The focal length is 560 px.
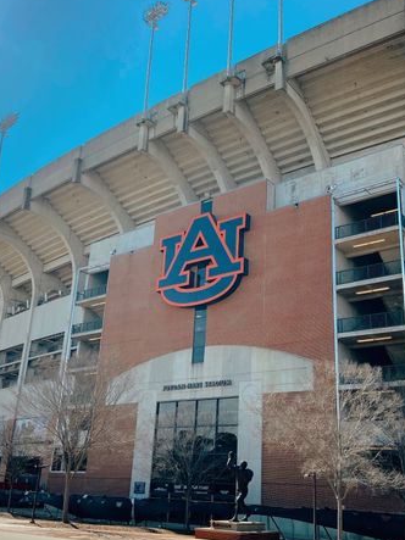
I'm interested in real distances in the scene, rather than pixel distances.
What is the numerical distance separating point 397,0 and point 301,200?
14313mm

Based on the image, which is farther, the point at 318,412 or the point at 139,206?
the point at 139,206

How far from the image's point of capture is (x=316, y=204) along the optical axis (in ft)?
126

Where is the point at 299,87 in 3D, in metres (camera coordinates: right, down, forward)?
(7.35, -13.85, 43.11)

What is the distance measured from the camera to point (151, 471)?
3852 centimetres

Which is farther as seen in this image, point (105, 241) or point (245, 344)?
point (105, 241)

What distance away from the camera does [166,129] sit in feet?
158

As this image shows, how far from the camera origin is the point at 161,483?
38.0 m

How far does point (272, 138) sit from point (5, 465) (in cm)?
3976

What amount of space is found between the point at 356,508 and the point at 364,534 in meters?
2.02

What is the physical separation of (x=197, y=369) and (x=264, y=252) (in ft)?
31.4

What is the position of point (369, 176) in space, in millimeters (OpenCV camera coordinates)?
(11038, -6213, 37491)

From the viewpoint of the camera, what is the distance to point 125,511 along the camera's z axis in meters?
36.1

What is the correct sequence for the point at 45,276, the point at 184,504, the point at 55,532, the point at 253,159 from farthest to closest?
the point at 45,276 > the point at 253,159 > the point at 184,504 > the point at 55,532

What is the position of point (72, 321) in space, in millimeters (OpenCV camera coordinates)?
(-12471, 4931, 53827)

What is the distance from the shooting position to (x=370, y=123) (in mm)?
42401

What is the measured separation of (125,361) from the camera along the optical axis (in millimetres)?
43981

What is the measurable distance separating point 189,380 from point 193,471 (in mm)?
7183

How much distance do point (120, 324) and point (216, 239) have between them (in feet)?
36.3

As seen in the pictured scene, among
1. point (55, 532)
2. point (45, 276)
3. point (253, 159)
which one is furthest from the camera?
point (45, 276)

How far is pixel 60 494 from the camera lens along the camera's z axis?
4330 cm

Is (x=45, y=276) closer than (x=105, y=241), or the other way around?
(x=105, y=241)

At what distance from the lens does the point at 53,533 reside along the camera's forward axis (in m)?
23.4
